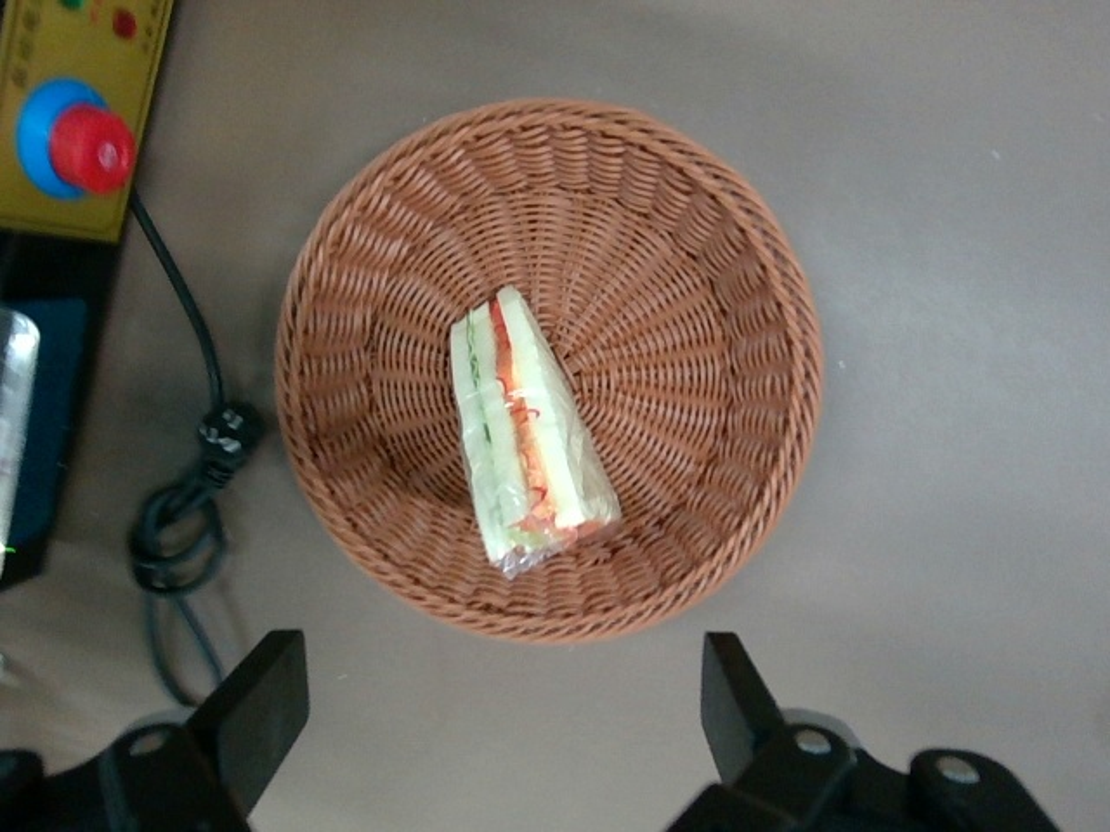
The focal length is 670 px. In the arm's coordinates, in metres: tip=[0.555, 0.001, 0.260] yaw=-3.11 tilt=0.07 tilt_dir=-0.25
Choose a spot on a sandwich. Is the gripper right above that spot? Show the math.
Sandwich: pixel (524, 442)
Where the gripper would land: (552, 497)
Offset right in the image: about -0.015 m
Offset up in the image: about 0.020 m
Image right, in the arm's axes = (cos(yaw), sin(yaw)) = (cos(-3.11), sin(-3.11)) = (-1.000, -0.032)
Image up, in the arm's axes = (-sin(yaw), cos(yaw)) = (0.032, -1.000)
Move = offset right * image right + offset up * image up = -0.015 * (-1.000, -0.032) + 0.020 * (0.032, -1.000) = (0.016, -0.020) m
Goal = tip + move = (0.555, 0.001) + (0.016, -0.020) = (0.571, -0.019) m
Length of the move = sqrt(0.016^2 + (-0.020)^2) = 0.026 m
Lined up (within 0.02 m)? 0.026 >= 0.02, so no
